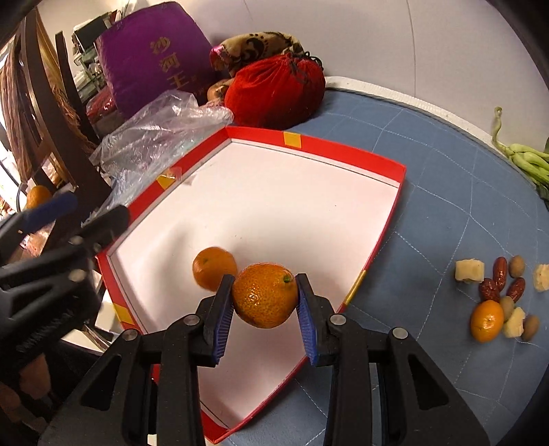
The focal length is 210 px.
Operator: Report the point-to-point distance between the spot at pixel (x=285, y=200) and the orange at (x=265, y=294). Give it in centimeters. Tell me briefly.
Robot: Roughly 12.9cm in a straight line.
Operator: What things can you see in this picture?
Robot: I can see a black gripper, orange fruits, a white tray with a red and yellow rim, a clear plastic bag, a red cloth bundle, a purple bag, and small brown and pale yellow items.
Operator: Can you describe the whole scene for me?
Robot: A black gripper is holding a round orange fruit above a white tray with a red and yellow rim, and another orange fruit is close by. The tray rests on a blue-grey surface with a grid of thin lines, and a small group of fruit and brown items sits to the right. Behind the tray are a clear plastic bag, a red cloth bundle and a purple bag.
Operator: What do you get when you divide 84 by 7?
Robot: Dividing 84 by 7 gives 12.
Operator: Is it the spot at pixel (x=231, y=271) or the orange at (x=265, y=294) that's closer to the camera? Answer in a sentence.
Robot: Pretty sure it's the orange at (x=265, y=294).
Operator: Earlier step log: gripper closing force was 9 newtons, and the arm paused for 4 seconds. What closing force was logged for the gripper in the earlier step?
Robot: The logged closing force was 9 newtons.
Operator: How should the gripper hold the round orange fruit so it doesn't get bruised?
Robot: Gently, with light, even pressure.
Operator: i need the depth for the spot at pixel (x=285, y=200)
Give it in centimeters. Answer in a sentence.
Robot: The depth is 20.9cm.
